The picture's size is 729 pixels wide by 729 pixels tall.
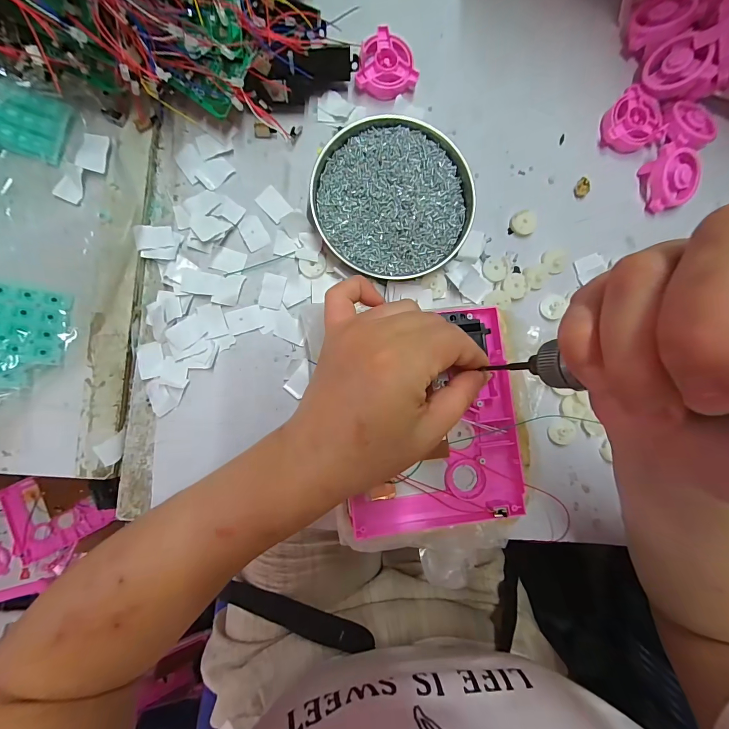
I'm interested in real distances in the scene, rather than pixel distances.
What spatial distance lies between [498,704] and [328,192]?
375 mm

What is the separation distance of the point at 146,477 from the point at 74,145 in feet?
0.907

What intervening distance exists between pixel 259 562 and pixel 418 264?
33.1 cm

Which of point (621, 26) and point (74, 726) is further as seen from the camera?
point (621, 26)

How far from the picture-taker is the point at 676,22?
30.1 cm

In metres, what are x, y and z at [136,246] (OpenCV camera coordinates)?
(-0.188, -0.097, 0.281)

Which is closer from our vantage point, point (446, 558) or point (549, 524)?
point (446, 558)

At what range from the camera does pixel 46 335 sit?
26.1 centimetres

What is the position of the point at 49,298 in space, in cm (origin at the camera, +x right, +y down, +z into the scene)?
(-24.4, -5.1, 26.5)

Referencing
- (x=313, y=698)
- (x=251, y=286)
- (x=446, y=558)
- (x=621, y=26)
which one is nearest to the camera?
(x=313, y=698)

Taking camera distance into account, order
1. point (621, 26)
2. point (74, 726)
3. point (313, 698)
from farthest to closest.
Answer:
point (621, 26) > point (313, 698) > point (74, 726)

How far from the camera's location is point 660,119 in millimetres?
317

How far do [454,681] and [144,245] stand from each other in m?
0.388

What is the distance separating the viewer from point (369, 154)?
29.1 cm

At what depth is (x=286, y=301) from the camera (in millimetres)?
295

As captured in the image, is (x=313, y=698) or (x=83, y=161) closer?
(x=313, y=698)

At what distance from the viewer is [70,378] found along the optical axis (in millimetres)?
272

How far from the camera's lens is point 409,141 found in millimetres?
291

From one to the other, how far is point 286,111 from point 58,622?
0.390 metres

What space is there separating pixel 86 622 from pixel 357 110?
0.412 metres

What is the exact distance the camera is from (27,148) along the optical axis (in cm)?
27.1

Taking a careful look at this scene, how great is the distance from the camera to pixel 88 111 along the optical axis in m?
0.275

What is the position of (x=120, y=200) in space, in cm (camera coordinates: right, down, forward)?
(-20.2, -13.6, 28.2)
